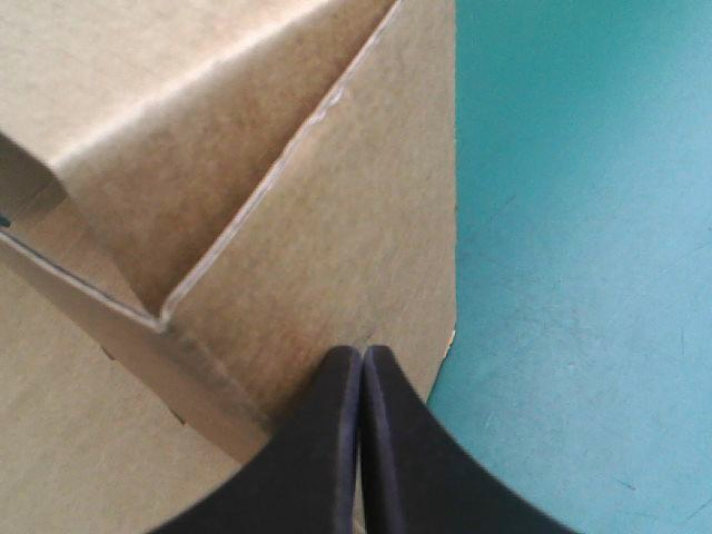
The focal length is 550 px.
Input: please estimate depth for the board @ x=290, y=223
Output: In camera coordinates, the board @ x=290, y=223 has a depth of 9.0 centimeters.
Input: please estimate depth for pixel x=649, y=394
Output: In camera coordinates, pixel x=649, y=394 has a depth of 22.7 centimeters.
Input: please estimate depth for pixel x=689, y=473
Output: In camera coordinates, pixel x=689, y=473 has a depth of 21.1 centimeters.
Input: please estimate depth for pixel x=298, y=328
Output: In camera coordinates, pixel x=298, y=328 has a depth of 10.3 centimeters.
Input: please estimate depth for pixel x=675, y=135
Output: In camera coordinates, pixel x=675, y=135 has a depth of 27.8 centimeters.
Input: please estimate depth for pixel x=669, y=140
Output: In camera coordinates, pixel x=669, y=140 has a depth of 27.8 centimeters.
